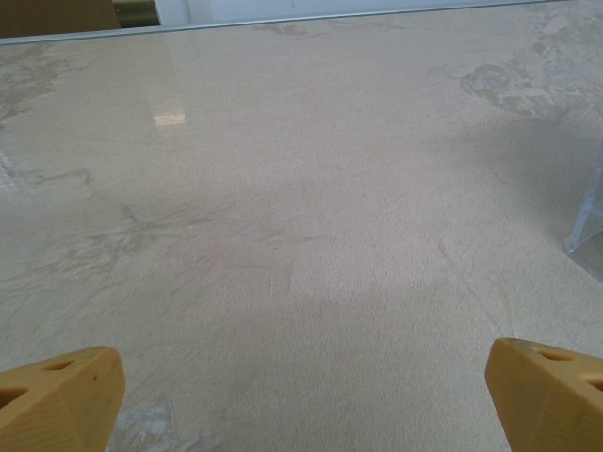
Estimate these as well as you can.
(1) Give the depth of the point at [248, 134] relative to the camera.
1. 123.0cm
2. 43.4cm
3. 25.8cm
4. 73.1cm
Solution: 3
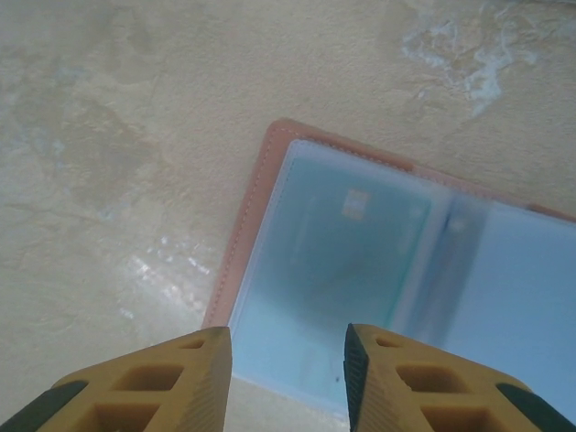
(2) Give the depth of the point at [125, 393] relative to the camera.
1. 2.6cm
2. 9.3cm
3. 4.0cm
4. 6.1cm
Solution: 4
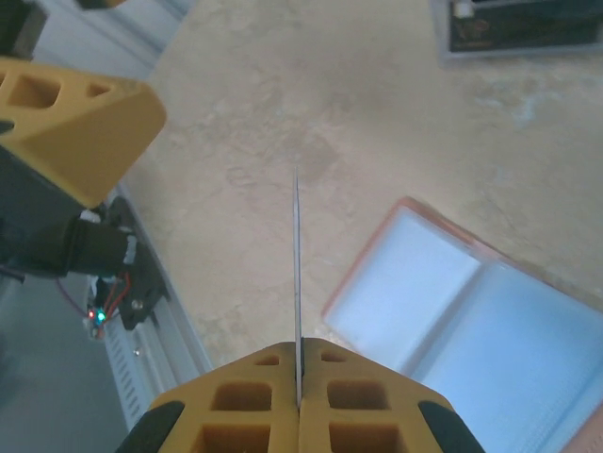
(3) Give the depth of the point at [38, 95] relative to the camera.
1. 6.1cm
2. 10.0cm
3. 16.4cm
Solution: 2
